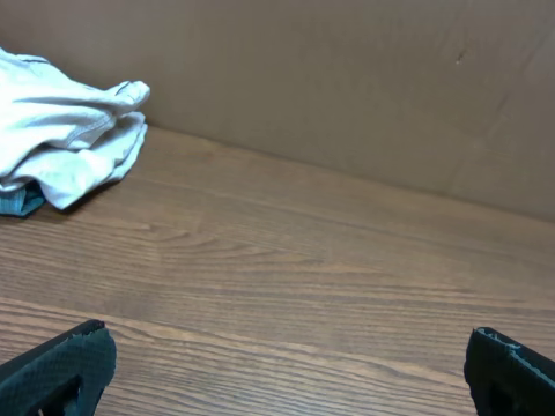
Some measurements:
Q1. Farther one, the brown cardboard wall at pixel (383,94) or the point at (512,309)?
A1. the brown cardboard wall at pixel (383,94)

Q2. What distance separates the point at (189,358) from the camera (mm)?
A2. 271 millimetres

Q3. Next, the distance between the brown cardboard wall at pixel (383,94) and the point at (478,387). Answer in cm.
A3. 52.3 centimetres

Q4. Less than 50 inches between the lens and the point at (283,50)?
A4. yes

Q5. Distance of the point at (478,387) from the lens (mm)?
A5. 89 millimetres

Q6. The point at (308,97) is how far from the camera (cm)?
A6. 56.2 centimetres

